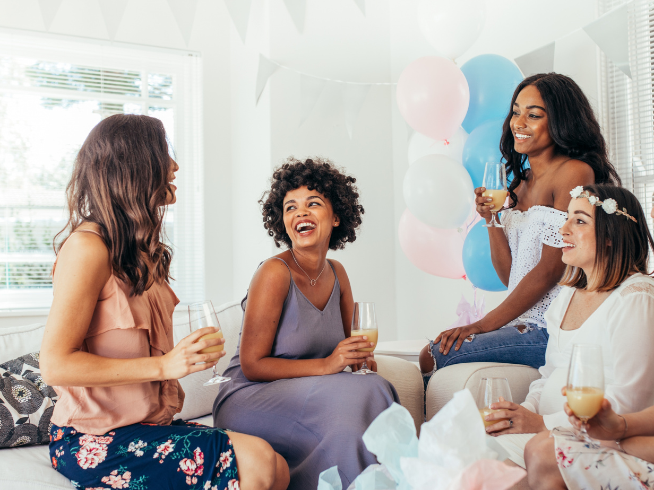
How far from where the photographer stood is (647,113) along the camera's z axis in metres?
2.92

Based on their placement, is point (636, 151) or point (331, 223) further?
point (636, 151)

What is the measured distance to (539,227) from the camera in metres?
2.21

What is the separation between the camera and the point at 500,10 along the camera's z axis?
11.7 feet

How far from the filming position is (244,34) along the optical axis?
3.32 m

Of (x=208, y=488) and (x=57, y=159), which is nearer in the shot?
(x=208, y=488)

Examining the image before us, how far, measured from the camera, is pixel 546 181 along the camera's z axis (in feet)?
7.38

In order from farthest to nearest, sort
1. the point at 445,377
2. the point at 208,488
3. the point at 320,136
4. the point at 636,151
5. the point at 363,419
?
the point at 320,136
the point at 636,151
the point at 445,377
the point at 363,419
the point at 208,488

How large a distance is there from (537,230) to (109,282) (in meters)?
1.49

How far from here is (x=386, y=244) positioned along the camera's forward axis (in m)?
4.55

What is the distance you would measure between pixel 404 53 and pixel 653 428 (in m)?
3.56

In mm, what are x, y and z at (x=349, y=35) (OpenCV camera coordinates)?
(157, -1499, 4378)

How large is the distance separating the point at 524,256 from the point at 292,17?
6.09ft

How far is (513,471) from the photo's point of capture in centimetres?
90

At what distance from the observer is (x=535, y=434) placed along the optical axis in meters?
1.57

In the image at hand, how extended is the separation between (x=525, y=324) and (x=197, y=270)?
3019 millimetres

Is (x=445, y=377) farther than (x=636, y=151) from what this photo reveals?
No

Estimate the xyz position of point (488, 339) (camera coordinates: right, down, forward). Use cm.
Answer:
(57, 33, 219)

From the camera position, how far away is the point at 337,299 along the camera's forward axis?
2.13 m

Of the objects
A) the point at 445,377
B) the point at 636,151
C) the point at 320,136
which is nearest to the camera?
the point at 445,377

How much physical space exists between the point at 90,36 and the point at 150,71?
0.49 metres

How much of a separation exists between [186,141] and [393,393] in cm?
339

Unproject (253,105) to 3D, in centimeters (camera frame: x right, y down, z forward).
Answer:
(-53, -101, 440)
